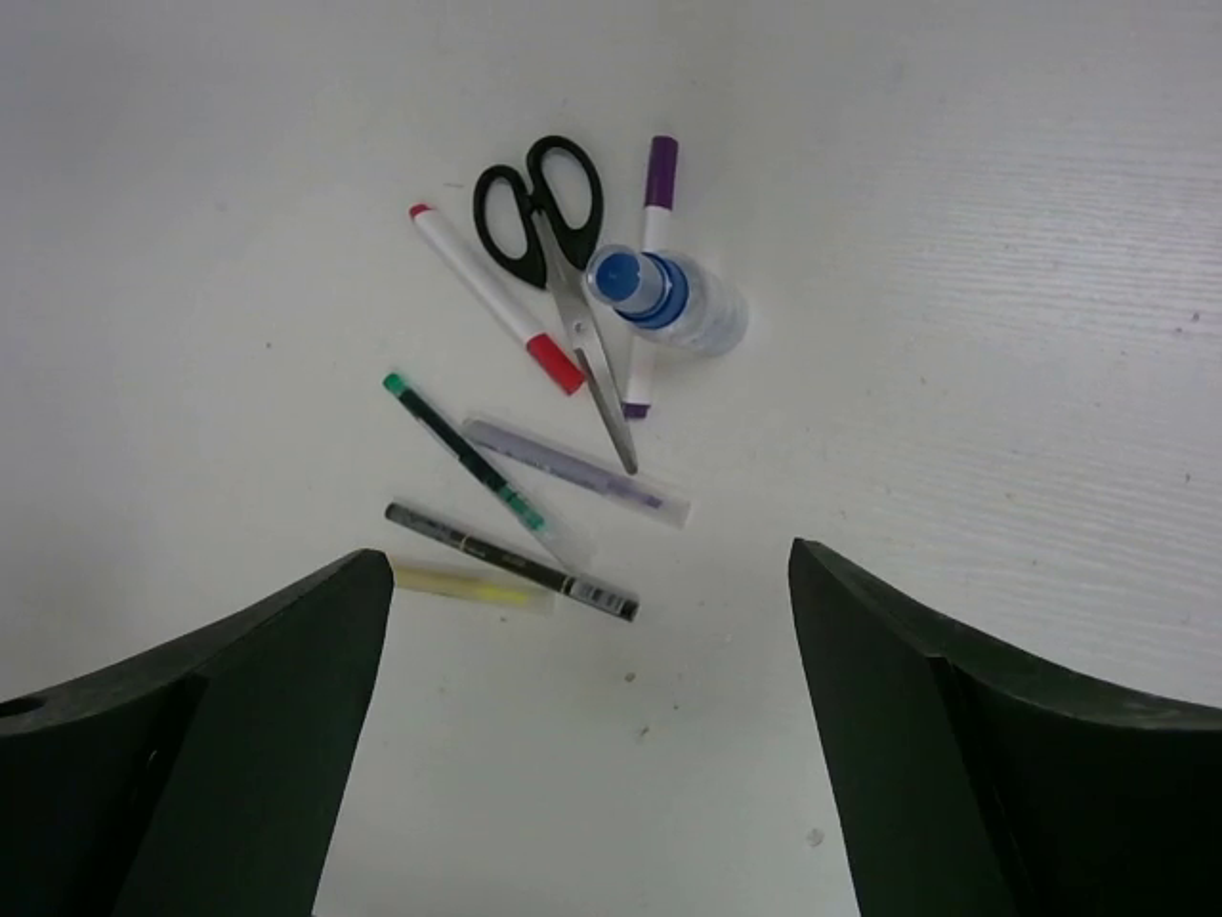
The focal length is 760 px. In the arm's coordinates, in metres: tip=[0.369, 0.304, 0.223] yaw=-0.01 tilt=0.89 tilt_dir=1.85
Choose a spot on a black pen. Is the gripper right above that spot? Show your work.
Black pen: pixel (506, 558)
Where the gripper would land: (754, 494)
Error right in the image ≈ -0.122 m
Error up in the image ≈ -0.033 m
Image right, in the arm's axes = (cos(yaw), sin(yaw)) = (cos(-0.01), sin(-0.01)) = (1.000, -0.010)
Image up, in the arm's axes = (-sin(yaw), cos(yaw)) = (0.010, 1.000)
Move = error right * image right + error up * image up = -0.122 * (1.000, -0.010) + (-0.033) * (0.010, 1.000) = (-0.122, -0.032) m
Target = tip + move = (0.369, 0.304) + (-0.122, -0.032) = (0.247, 0.272) m
Length of the move = sqrt((-0.122)^2 + (-0.032)^2) = 0.126 m
Lined up (within 0.02 m)? 0.126 >= 0.02, so no
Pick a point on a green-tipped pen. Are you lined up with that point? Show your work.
Green-tipped pen: pixel (461, 449)
Where the gripper would land: (754, 494)
Error right in the image ≈ -0.143 m
Error up in the image ≈ 0.021 m
Image right, in the arm's axes = (cos(yaw), sin(yaw)) = (cos(-0.01), sin(-0.01)) = (1.000, -0.010)
Image up, in the arm's axes = (-sin(yaw), cos(yaw)) = (0.010, 1.000)
Move = error right * image right + error up * image up = -0.143 * (1.000, -0.010) + 0.021 * (0.010, 1.000) = (-0.143, 0.022) m
Target = tip + move = (0.369, 0.304) + (-0.143, 0.022) = (0.226, 0.326) m
Length of the move = sqrt((-0.143)^2 + 0.022^2) = 0.145 m
Lined up (within 0.02 m)? 0.145 >= 0.02, so no
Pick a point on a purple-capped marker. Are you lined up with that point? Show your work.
Purple-capped marker: pixel (659, 182)
Where the gripper would land: (754, 494)
Error right in the image ≈ -0.037 m
Error up in the image ≈ 0.136 m
Image right, in the arm's axes = (cos(yaw), sin(yaw)) = (cos(-0.01), sin(-0.01)) = (1.000, -0.010)
Image up, in the arm's axes = (-sin(yaw), cos(yaw)) = (0.010, 1.000)
Move = error right * image right + error up * image up = -0.037 * (1.000, -0.010) + 0.136 * (0.010, 1.000) = (-0.036, 0.136) m
Target = tip + move = (0.369, 0.304) + (-0.036, 0.136) = (0.333, 0.440) m
Length of the move = sqrt((-0.036)^2 + 0.136^2) = 0.141 m
Lined up (within 0.02 m)? 0.141 >= 0.02, so no
